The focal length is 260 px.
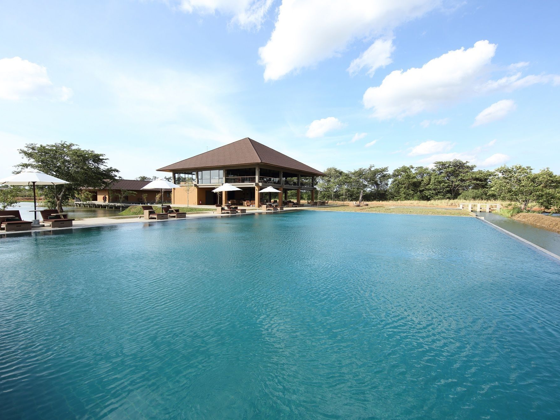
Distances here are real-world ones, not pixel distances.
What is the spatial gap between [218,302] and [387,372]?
274 centimetres

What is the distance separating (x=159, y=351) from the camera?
3.06 metres

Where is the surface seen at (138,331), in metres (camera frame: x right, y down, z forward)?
(-1.96, 1.68, 3.44)

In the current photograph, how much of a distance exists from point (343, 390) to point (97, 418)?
7.35 ft

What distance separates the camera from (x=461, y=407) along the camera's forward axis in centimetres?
246

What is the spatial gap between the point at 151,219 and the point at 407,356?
54.3 feet

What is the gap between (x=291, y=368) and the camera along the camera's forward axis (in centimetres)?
289

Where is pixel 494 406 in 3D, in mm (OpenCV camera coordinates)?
(1985, 1823, 2492)

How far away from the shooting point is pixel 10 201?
1456cm

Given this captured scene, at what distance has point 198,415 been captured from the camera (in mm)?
2207

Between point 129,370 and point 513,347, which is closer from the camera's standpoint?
point 129,370

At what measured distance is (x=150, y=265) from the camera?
6.50 meters

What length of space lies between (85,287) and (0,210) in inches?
418

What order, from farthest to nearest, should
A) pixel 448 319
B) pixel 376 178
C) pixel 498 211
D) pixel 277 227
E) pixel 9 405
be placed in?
pixel 376 178 → pixel 498 211 → pixel 277 227 → pixel 448 319 → pixel 9 405

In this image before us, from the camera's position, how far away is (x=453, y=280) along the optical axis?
600 centimetres

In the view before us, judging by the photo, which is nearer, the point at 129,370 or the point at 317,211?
the point at 129,370

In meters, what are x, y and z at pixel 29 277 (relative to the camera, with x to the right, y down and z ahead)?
(-5.47, 1.47, 5.33)

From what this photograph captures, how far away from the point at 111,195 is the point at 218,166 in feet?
75.7

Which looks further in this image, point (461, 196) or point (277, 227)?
point (461, 196)

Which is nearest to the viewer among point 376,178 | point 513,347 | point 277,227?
point 513,347

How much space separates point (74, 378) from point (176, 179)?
34.7 meters

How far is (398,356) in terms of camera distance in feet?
10.5

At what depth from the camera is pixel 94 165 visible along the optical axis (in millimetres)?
28701
